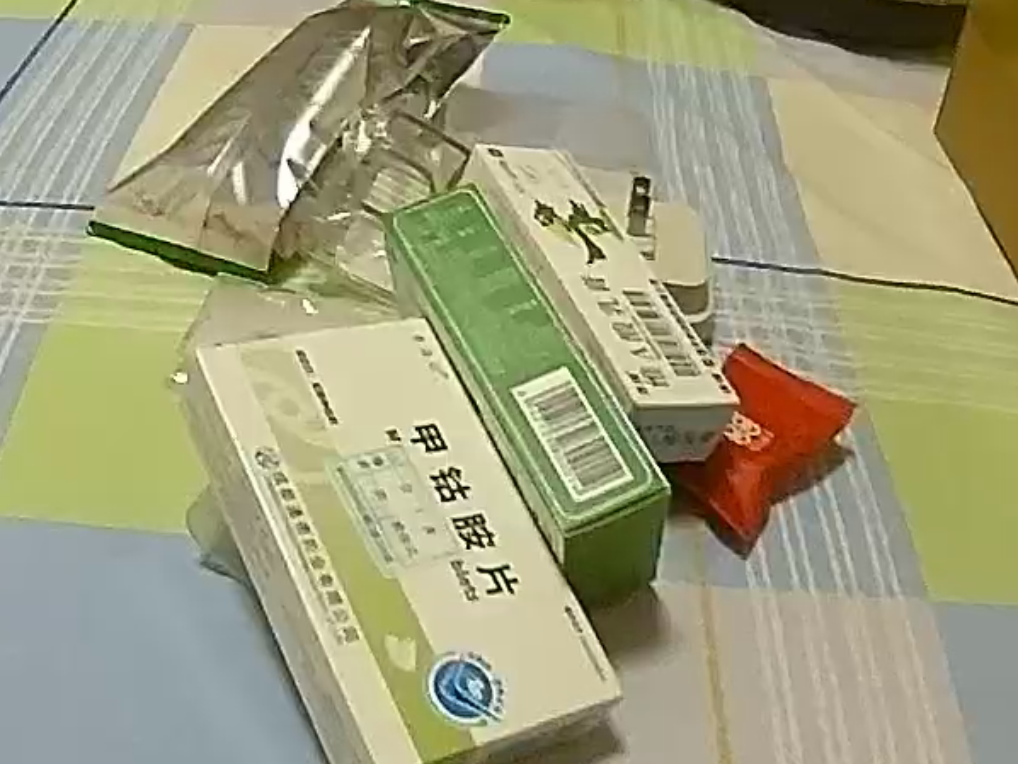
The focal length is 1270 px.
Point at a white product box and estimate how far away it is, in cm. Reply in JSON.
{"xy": [416, 601], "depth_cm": 30.5}
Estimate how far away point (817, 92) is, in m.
0.595
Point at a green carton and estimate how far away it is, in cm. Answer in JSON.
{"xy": [594, 494], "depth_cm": 31.2}
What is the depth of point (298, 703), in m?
0.334
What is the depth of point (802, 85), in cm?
59.7
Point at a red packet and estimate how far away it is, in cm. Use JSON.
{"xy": [794, 417], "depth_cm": 39.6}
